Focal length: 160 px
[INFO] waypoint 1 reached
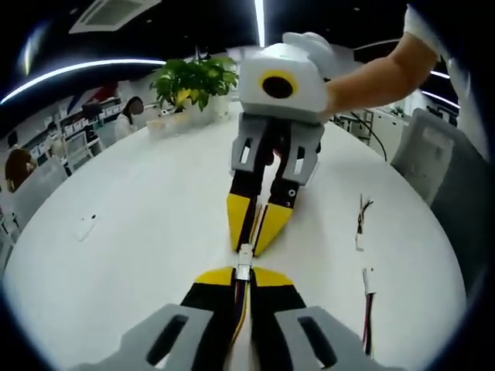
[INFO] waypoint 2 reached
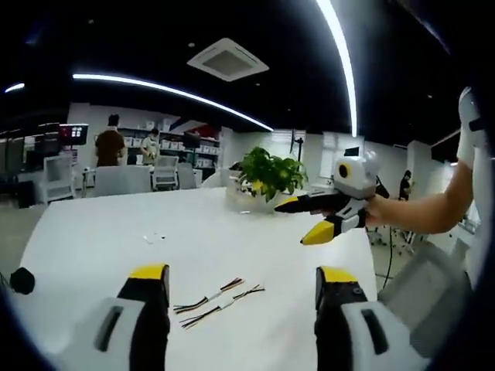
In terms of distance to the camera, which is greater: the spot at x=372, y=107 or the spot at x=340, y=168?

the spot at x=372, y=107

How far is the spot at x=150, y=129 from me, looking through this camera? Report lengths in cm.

about 447.4 cm

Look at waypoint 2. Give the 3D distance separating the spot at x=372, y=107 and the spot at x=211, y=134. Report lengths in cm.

about 557.9 cm

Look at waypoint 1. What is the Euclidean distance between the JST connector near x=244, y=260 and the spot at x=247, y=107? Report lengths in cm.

about 13.6 cm

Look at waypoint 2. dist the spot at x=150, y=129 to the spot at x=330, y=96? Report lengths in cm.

about 526.8 cm

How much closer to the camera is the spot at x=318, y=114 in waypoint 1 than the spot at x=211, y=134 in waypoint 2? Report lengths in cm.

601.3 cm

